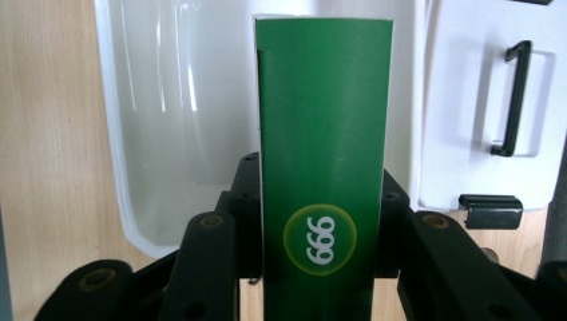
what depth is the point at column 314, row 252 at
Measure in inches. That's 3 in.
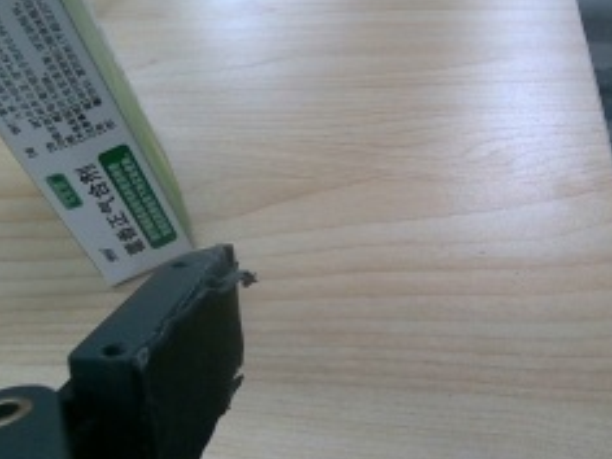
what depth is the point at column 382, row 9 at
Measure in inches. That's 12 in.
